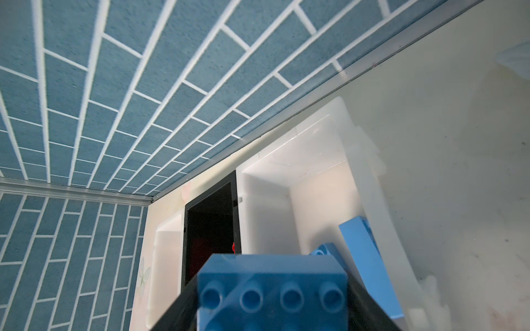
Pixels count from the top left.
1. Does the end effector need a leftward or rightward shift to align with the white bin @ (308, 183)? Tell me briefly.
Looks like right.
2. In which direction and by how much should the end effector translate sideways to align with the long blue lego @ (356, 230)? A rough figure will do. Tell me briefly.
0.07 meters right, more or less.
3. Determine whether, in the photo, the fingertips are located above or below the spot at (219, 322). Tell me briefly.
The fingertips appear above the spot at (219, 322) in the photo.
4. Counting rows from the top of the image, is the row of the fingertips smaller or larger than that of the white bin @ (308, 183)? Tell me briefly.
The row number is larger for the fingertips.
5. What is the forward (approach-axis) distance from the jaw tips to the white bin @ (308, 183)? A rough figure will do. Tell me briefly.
Around 0.13 meters forward.
